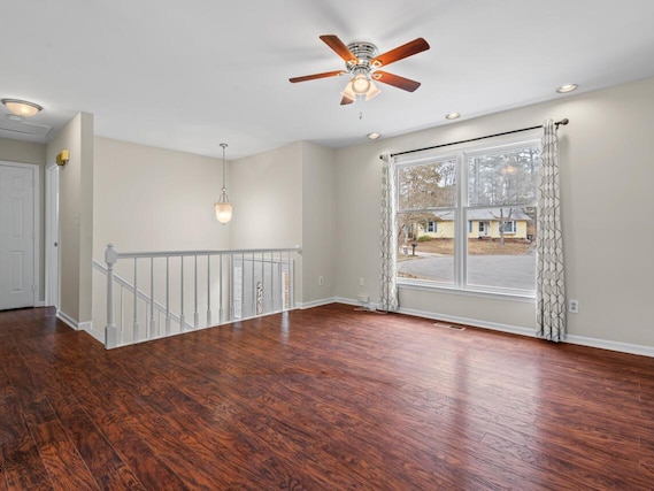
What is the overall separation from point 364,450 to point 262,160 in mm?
5054

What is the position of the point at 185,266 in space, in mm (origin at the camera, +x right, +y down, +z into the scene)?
(-2467, 360, 5963)

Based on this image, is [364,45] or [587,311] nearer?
[364,45]

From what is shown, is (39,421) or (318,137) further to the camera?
(318,137)

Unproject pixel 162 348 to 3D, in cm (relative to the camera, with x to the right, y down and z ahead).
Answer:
(-159, 100, 331)

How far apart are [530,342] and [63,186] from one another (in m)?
5.93

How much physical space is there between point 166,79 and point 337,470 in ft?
11.2

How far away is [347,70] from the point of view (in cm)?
270

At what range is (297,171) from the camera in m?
5.30

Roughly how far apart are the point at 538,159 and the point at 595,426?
281cm

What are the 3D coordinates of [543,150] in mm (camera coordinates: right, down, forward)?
(2313, -1022, 3621)

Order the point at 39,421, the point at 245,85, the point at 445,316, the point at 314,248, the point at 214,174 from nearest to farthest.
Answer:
1. the point at 39,421
2. the point at 245,85
3. the point at 445,316
4. the point at 314,248
5. the point at 214,174

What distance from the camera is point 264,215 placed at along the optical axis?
589 cm

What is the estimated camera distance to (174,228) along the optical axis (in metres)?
5.82

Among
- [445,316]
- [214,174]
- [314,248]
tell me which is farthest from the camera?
[214,174]

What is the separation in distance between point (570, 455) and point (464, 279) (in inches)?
109

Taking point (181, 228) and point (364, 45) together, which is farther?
point (181, 228)

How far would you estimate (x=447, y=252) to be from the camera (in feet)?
14.9

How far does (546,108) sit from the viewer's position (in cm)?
366

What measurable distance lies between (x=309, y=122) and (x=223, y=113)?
1054 millimetres

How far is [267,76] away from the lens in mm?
3118

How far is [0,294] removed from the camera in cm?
493

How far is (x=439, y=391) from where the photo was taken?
2.44 metres
